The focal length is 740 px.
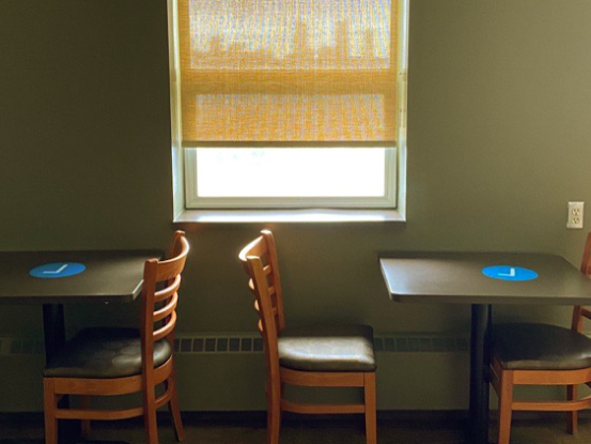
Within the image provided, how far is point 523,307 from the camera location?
3.19 meters

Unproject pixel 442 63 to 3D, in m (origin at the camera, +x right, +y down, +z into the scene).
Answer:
(0.61, -0.65, 3.02)

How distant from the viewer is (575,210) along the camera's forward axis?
3102mm

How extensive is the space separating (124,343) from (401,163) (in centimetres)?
139

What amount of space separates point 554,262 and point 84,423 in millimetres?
2044

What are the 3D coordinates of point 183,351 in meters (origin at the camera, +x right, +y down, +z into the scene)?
(-0.49, 0.56, 3.21)

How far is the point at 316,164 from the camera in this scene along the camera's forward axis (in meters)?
3.33

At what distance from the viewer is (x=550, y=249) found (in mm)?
3150

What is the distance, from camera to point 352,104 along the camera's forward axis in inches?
124

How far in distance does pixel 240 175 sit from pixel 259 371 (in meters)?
0.87

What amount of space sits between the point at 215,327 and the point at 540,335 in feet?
4.45

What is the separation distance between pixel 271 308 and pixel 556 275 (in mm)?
1069

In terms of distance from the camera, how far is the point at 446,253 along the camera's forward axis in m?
3.12

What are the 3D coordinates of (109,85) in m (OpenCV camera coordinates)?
(-0.77, -0.56, 3.06)

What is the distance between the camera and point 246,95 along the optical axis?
124 inches

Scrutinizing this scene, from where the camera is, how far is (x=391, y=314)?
3211 millimetres

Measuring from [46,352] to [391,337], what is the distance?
1.42 meters

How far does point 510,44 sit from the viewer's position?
300 centimetres
